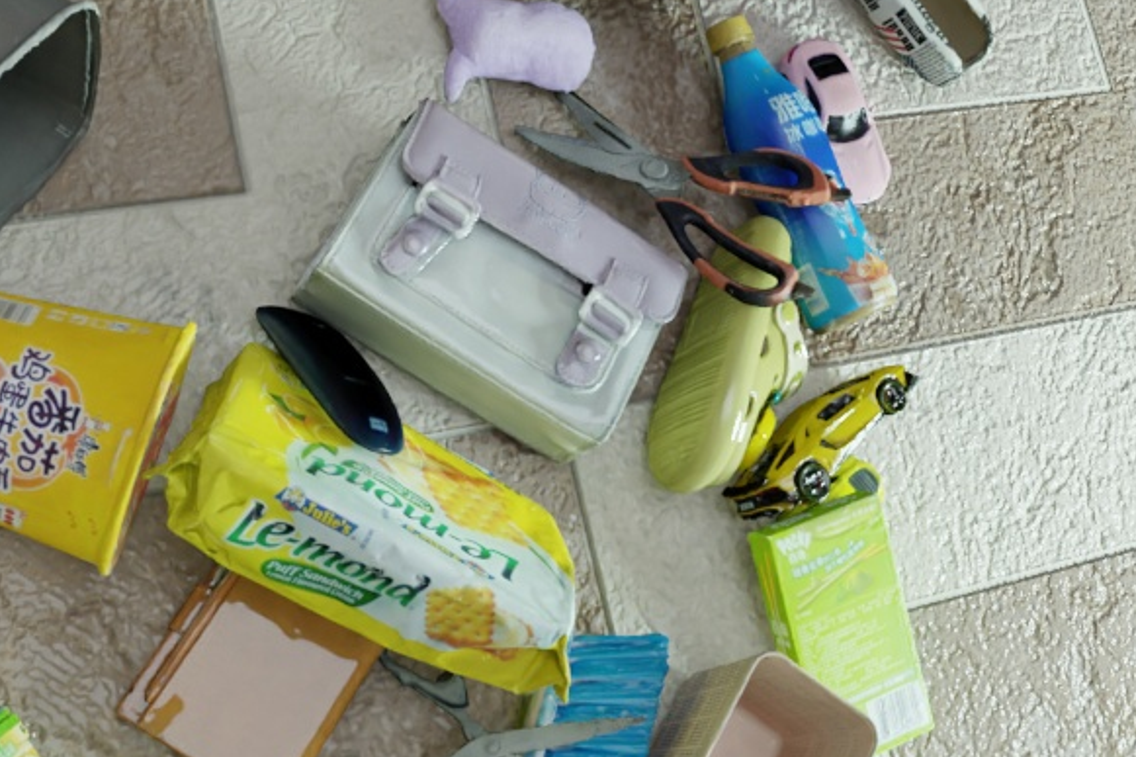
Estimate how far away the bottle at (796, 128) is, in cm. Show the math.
Opposite edges: (718, 21), (855, 323)
Physical span across the line of sight ≈ 22.1 cm
Span in pixels = √((855 - 718)² + (323 - 21)²) = 332 px
Focal length ≈ 1790 px
Depth = focal length · physical span / span in pixels = 1790 · 22.1 / 332 = 119.2 cm
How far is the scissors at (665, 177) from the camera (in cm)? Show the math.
Opposite edges: (563, 106), (862, 301)
Physical span across the line of sight ≈ 22.6 cm
Span in pixels = √((862 - 563)² + (301 - 106)²) = 357 px
Depth = focal length · physical span / span in pixels = 1790 · 22.6 / 357 = 113.3 cm
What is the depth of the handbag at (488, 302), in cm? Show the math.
Opposite edges: (351, 202), (636, 387)
Physical span across the line of sight ≈ 20.4 cm
Span in pixels = √((636 - 351)² + (387 - 202)²) = 340 px
Depth = focal length · physical span / span in pixels = 1790 · 20.4 / 340 = 107.4 cm
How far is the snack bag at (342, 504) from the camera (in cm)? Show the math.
Opposite edges: (170, 451), (571, 681)
Physical span across the line of sight ≈ 25.1 cm
Span in pixels = √((571 - 170)² + (681 - 451)²) = 462 px
Depth = focal length · physical span / span in pixels = 1790 · 25.1 / 462 = 97.2 cm
